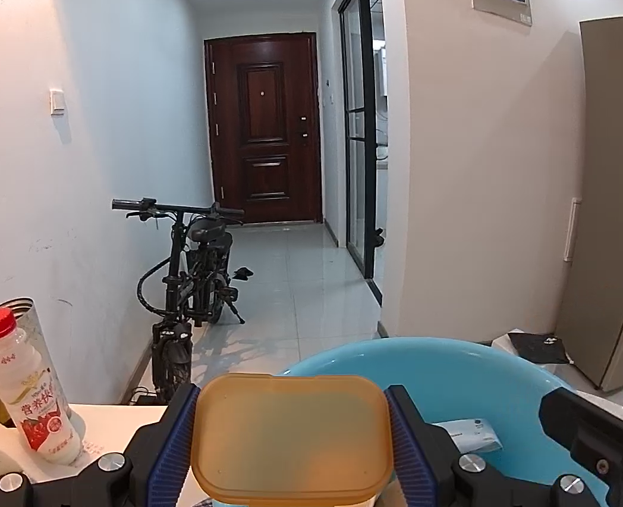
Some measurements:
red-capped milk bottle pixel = (30, 387)
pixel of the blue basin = (410, 357)
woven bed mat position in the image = no woven bed mat visible
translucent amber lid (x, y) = (291, 447)
